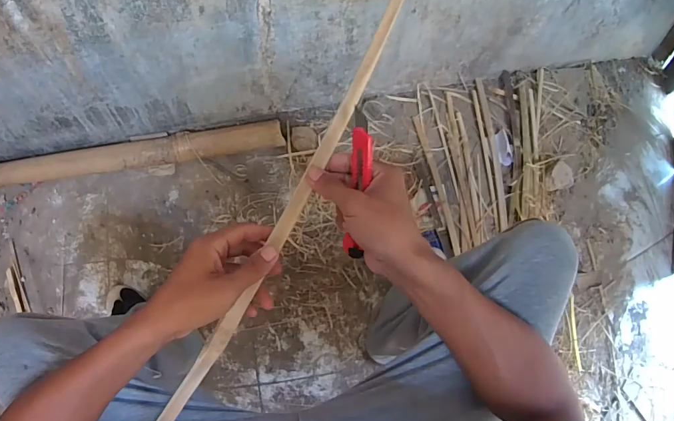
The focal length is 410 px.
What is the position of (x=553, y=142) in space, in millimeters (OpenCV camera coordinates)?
(594, -148, 988)

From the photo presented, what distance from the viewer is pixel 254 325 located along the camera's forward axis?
80.2 cm

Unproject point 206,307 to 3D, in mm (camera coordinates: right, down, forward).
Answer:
(-106, 85, 332)

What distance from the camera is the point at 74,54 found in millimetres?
583

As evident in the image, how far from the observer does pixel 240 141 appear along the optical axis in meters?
0.875

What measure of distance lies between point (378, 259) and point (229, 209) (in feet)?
1.850

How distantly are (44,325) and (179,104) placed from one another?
23.47 inches

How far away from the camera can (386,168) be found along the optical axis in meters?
0.388

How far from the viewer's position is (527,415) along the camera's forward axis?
349 millimetres

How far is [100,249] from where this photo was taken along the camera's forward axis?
0.796 metres

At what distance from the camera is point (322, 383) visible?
2.545 feet

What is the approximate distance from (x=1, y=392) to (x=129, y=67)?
613 mm

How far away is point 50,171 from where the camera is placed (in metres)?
0.778

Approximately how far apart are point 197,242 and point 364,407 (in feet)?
0.825

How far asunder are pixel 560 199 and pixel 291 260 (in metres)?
0.685

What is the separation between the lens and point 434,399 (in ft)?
1.318

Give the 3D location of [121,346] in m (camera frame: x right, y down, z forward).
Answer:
(-0.173, 0.123, 0.303)
